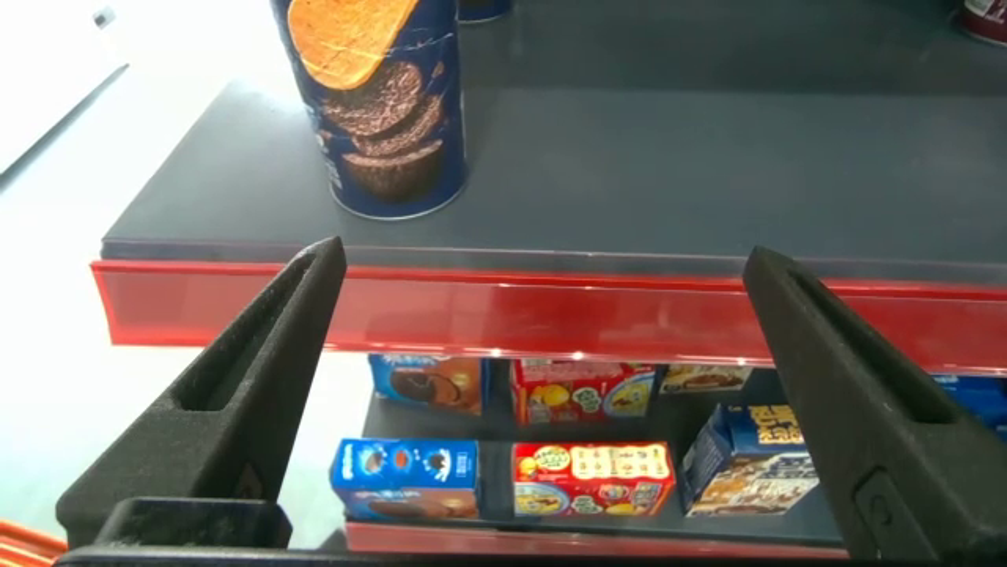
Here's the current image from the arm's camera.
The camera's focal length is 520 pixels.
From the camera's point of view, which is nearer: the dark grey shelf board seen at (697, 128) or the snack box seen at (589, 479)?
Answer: The dark grey shelf board is closer.
